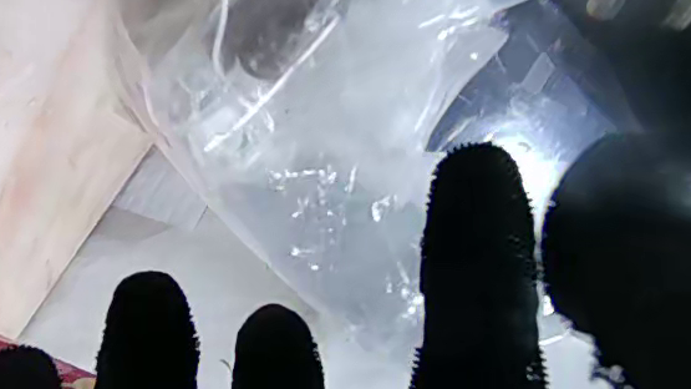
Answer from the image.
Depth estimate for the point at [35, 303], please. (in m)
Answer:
0.592 m.
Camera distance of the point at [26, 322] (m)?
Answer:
0.584 m.
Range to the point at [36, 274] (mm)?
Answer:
546 mm.
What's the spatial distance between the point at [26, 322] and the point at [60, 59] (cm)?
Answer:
30.0 cm.
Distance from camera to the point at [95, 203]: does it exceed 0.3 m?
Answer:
Yes.
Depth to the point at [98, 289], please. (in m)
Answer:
0.669 m.
